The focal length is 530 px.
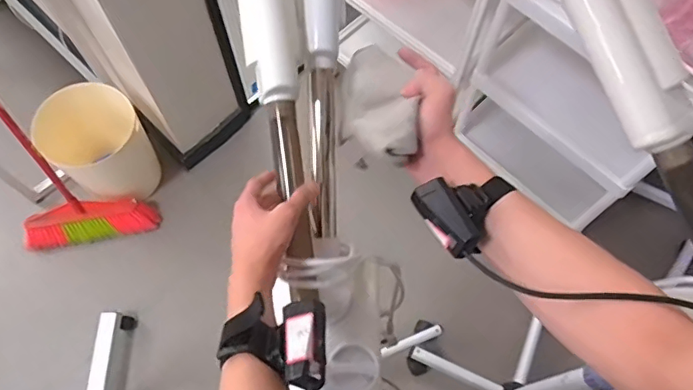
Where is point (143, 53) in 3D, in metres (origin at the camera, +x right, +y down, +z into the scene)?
(-0.458, -0.320, 1.204)

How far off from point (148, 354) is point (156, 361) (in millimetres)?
30

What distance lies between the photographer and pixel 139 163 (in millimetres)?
1586

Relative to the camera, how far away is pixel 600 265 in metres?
0.417

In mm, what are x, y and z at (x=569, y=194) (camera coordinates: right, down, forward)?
(608, -2, 1428)

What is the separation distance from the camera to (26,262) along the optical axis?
1.526 metres

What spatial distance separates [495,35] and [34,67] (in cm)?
148.0

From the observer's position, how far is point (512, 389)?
1.325m

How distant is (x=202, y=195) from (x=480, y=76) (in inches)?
36.48

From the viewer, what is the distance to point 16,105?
1769mm

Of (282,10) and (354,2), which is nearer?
(282,10)

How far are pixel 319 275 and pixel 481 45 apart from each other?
874 millimetres

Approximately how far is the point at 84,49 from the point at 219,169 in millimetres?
505

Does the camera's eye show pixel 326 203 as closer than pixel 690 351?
No

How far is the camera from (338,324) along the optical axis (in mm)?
613

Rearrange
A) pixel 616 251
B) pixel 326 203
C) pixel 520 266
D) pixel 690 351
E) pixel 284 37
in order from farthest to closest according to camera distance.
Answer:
1. pixel 616 251
2. pixel 326 203
3. pixel 284 37
4. pixel 520 266
5. pixel 690 351

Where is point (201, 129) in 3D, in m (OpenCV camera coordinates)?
(-0.410, -0.187, 1.508)

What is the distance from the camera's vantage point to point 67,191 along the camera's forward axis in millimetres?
1427

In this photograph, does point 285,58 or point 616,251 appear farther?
point 616,251

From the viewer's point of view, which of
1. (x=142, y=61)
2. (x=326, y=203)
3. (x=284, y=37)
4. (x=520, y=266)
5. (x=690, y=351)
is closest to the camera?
(x=690, y=351)

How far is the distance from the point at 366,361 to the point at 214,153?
120.4 centimetres

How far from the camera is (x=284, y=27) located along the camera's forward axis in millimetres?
562

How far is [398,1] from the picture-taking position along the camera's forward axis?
1447 millimetres
